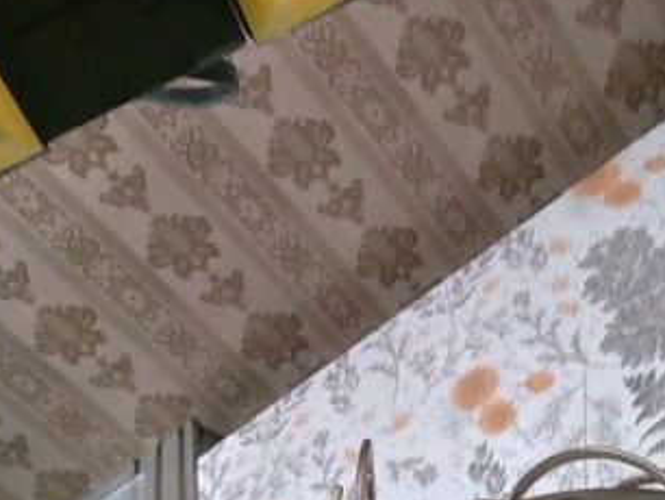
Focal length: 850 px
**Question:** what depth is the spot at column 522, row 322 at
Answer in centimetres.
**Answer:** approximately 66.3 centimetres

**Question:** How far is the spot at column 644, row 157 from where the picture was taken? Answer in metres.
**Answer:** approximately 0.712 metres

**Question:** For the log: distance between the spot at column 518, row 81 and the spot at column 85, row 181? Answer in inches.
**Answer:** approximately 15.4 inches

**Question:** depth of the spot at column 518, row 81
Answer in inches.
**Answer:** approximately 30.0 inches

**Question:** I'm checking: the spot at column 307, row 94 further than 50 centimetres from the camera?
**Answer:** yes

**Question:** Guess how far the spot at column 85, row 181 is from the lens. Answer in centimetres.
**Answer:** approximately 73.8 centimetres

